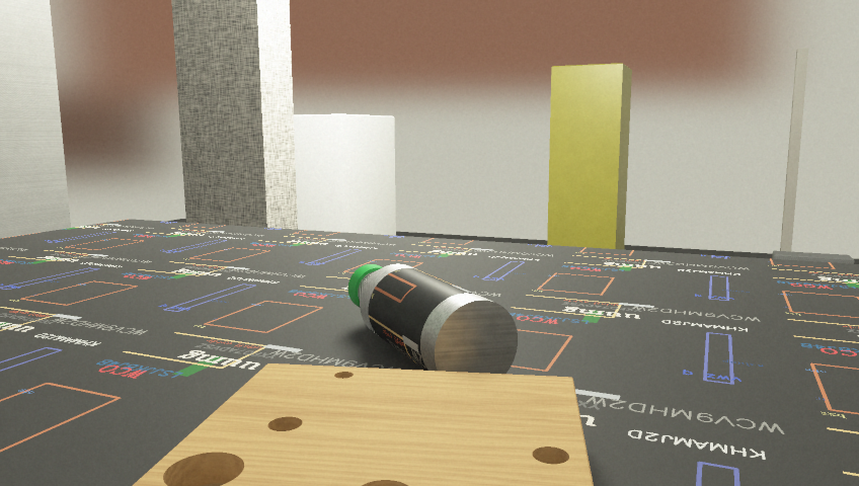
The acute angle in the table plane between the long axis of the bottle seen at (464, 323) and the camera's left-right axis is 64 degrees.
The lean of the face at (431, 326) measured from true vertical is 27 degrees.
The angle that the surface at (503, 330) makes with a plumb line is 0 degrees.
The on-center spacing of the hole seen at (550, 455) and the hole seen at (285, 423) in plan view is 90 millimetres.
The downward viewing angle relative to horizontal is 9 degrees.
